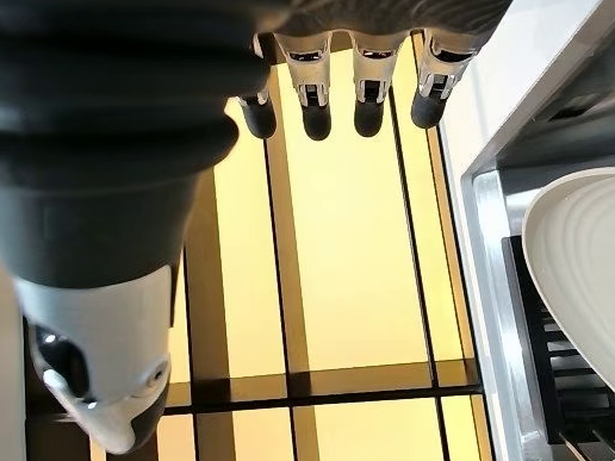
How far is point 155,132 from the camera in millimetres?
53

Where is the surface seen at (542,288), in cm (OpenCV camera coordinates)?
(16.6, 4.1, 26.1)

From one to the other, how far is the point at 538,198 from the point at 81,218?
0.244 meters

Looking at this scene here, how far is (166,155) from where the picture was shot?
0.056 metres

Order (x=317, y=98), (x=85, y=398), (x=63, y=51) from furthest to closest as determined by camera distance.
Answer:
(x=317, y=98) > (x=85, y=398) > (x=63, y=51)

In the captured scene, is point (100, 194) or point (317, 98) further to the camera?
point (317, 98)

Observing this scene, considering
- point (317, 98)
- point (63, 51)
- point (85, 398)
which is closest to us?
point (63, 51)

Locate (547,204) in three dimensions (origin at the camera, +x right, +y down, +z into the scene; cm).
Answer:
(14.6, -1.6, 22.5)

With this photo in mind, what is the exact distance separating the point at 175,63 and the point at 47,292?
1.60 inches

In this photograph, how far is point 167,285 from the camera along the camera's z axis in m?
0.071

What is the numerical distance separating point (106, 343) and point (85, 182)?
0.096 feet

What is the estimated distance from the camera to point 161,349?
0.253 feet

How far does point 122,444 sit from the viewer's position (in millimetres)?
80

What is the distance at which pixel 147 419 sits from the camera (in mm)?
80

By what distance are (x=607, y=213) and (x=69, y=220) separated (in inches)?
9.78

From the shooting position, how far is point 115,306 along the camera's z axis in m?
0.063

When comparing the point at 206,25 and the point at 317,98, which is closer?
the point at 206,25

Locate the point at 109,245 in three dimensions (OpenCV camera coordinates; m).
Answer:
(-0.030, 0.002, 0.057)

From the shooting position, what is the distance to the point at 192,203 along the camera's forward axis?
0.233 feet

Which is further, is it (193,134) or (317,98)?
(317,98)

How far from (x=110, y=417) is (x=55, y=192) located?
4.6cm

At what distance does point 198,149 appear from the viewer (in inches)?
2.38
